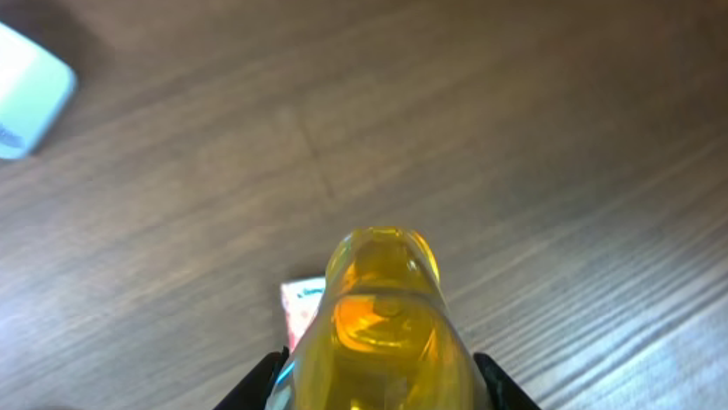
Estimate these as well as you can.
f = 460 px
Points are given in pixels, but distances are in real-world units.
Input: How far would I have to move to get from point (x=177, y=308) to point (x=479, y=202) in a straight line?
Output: distance from point (x=177, y=308) to point (x=479, y=202) is roughly 282 millimetres
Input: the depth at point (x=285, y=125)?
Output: Relative to the camera, point (x=285, y=125) sits at a depth of 410 millimetres.
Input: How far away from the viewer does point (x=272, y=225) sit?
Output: The z-distance from the camera to point (x=272, y=225) is 402 millimetres.
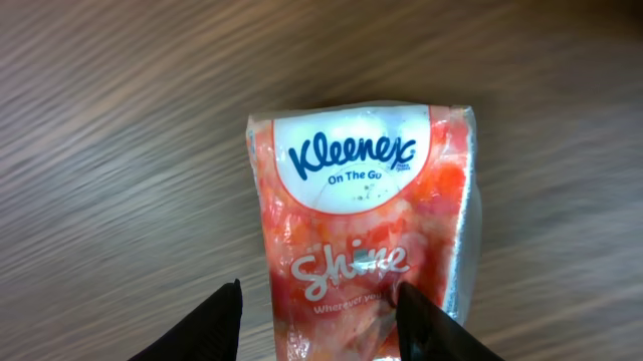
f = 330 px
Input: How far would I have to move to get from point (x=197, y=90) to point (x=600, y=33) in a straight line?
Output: distance from point (x=197, y=90) to point (x=600, y=33) is roughly 118 millimetres
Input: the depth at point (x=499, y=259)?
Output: Relative to the camera, point (x=499, y=259) sits at a depth of 104 millimetres.
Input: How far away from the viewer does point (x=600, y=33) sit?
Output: The z-distance from the camera to point (x=600, y=33) is 89 millimetres.
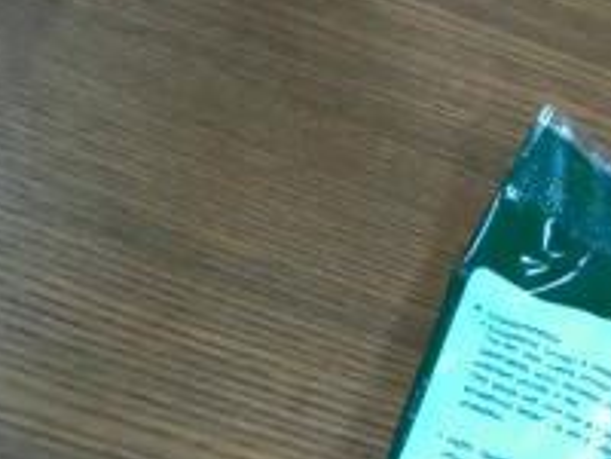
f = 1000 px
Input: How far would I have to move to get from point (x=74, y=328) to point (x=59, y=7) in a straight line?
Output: distance from point (x=74, y=328) to point (x=59, y=7) is roughly 79 millimetres
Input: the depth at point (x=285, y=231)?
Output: Relative to the camera, point (x=285, y=231) sits at a depth of 257 millimetres.
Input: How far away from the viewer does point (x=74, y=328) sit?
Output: The z-distance from the camera to point (x=74, y=328) is 246 millimetres.
